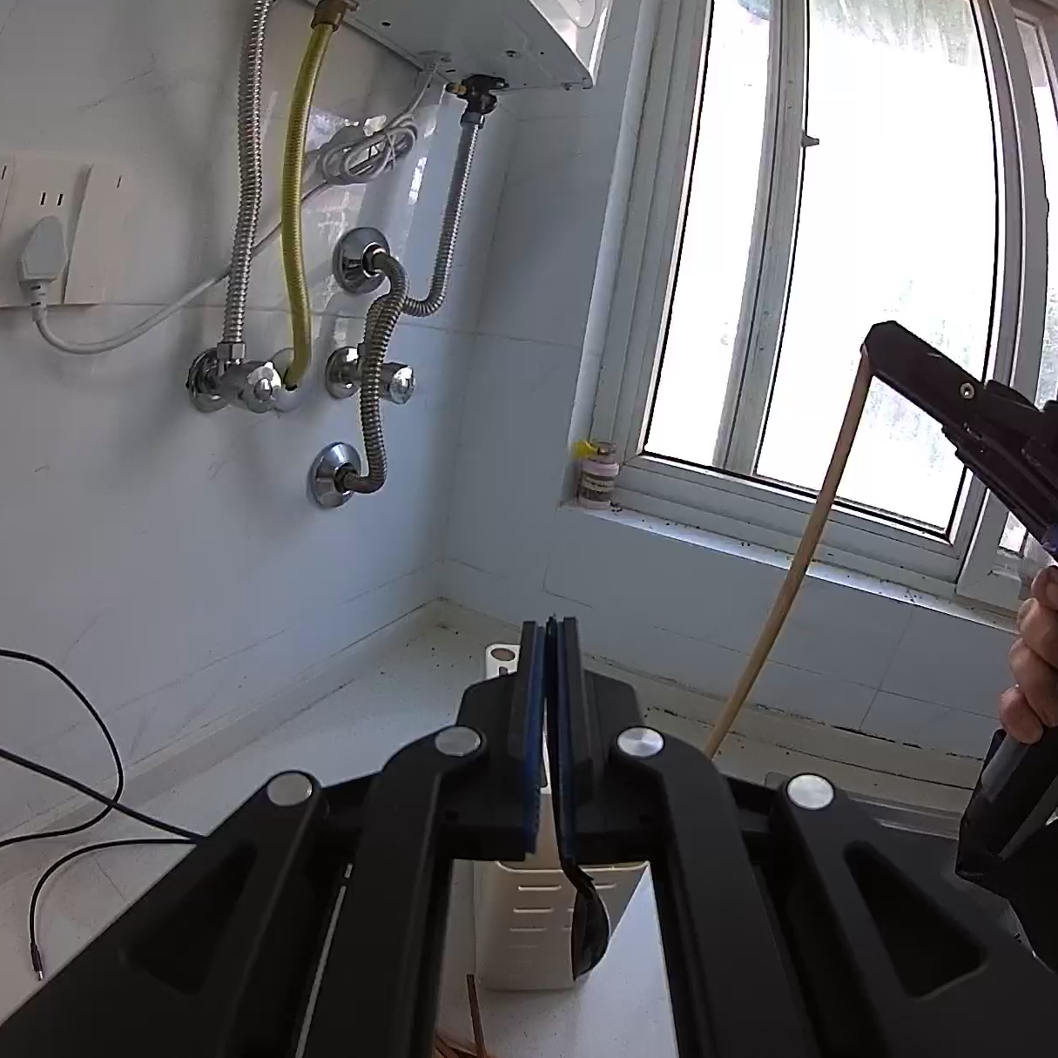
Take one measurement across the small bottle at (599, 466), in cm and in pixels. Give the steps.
Real span ≈ 8.6 cm
Opposite edges: (596, 510), (602, 441)
Apparent span = √((602 - 596)² + (510 - 441)²) = 69 px
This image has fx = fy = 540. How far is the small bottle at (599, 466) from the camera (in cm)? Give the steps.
Distance = focal length × real span / apparent span = 540 × 8.6 / 69 = 67.3 cm
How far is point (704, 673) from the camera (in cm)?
61.0
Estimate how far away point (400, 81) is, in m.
0.369
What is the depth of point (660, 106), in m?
0.548
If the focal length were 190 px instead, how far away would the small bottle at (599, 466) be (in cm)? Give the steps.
Distance = focal length × real span / apparent span = 190 × 8.6 / 69 = 23.7 cm
